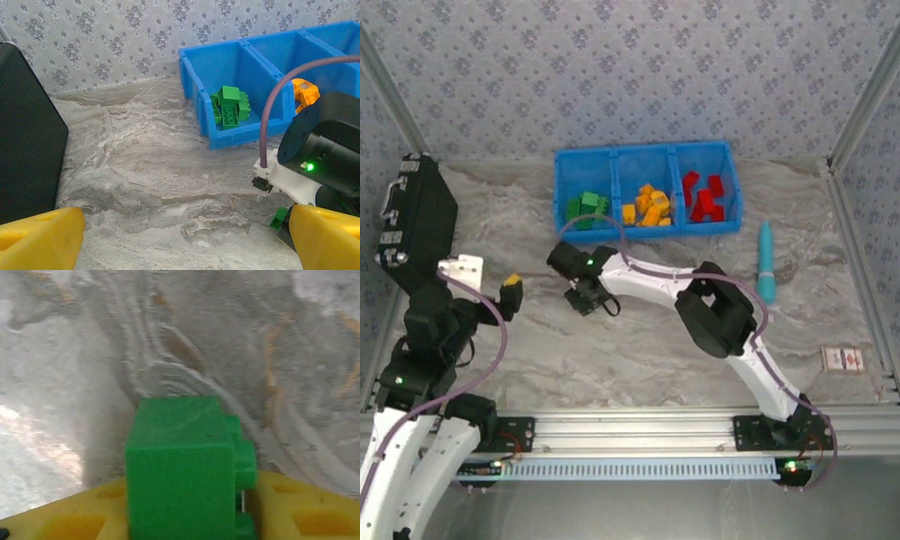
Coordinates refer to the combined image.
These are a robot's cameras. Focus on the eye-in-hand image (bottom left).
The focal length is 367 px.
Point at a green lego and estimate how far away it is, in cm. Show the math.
Location: (181, 482)
Endpoints: (126, 485), (254, 485)
Apparent span = 254 - 126 = 128 px
Physical span ≈ 2.5 cm
Distance = focal length * physical span / apparent span = 367 * 2.5 / 128 = 7.2 cm
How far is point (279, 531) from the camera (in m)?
0.06
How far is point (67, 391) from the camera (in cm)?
9.4
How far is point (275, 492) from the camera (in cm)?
7.8
